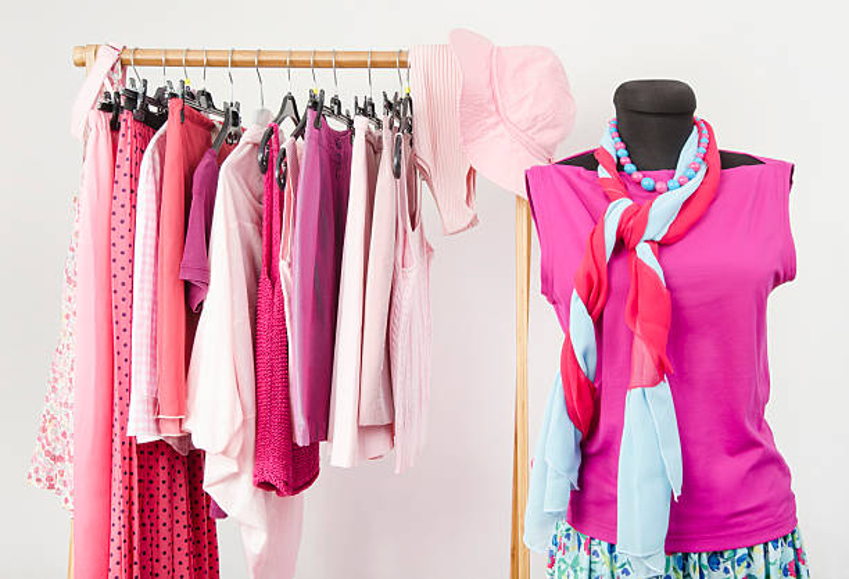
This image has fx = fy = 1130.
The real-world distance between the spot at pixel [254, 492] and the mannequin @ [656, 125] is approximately 81 centimetres.
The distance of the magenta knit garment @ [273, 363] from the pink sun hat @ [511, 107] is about 54 centimetres.
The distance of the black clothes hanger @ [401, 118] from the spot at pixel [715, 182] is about 53 centimetres.
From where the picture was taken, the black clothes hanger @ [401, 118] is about 179 centimetres away.
